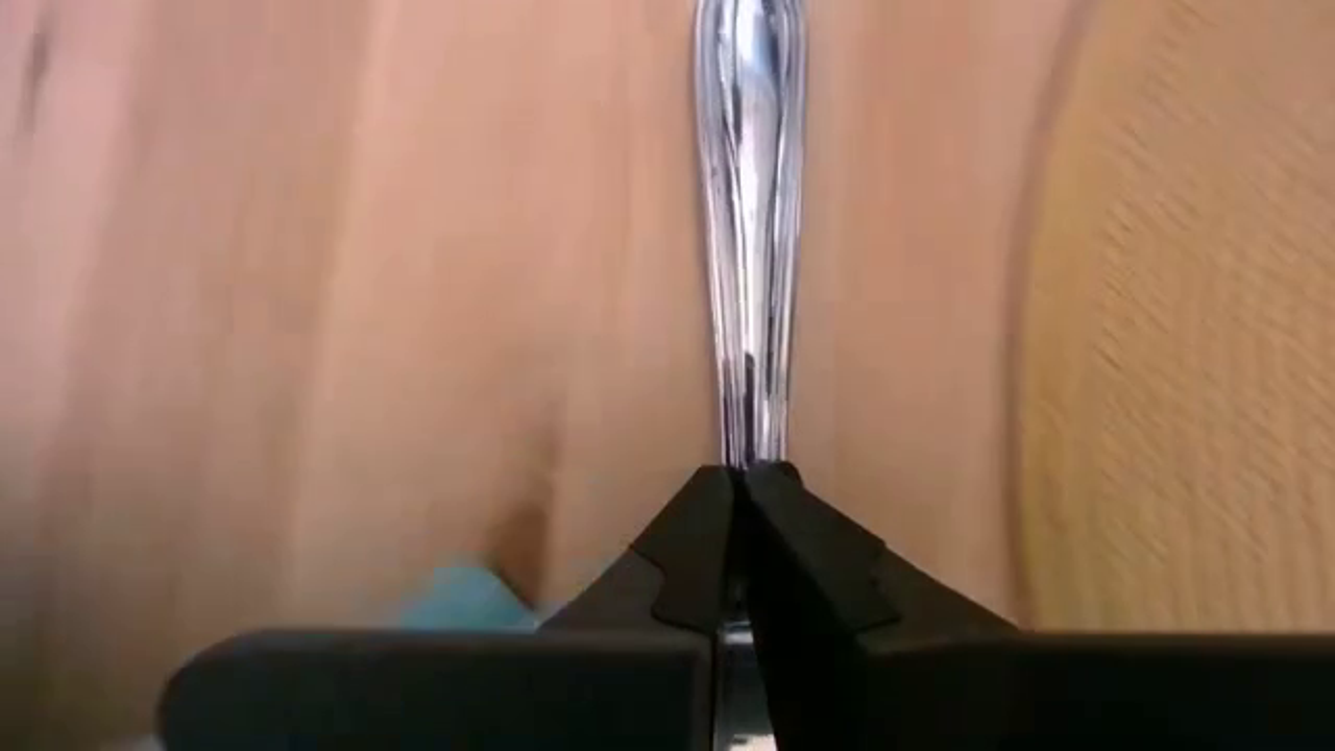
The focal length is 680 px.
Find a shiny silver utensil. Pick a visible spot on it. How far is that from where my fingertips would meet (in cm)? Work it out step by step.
Where the fingertips would meet: pixel (735, 501), depth: about 11.0 cm
Shiny silver utensil: pixel (747, 30), depth: about 10.8 cm
Forward = object depth - fingertip depth = 10.8 - 11.0 = -0.2 cm
Right of the fingertips: about 0.2 cm
Down from the fingertips: about -7.6 cm
Distance = sqrt(forward^2 + right^2 + down^2) = sqrt((-0.2)^2 + 0.2^2 + (-7.6)^2) = 7.6 cm
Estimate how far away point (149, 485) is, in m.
0.104
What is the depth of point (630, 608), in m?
0.062
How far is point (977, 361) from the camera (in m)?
0.103
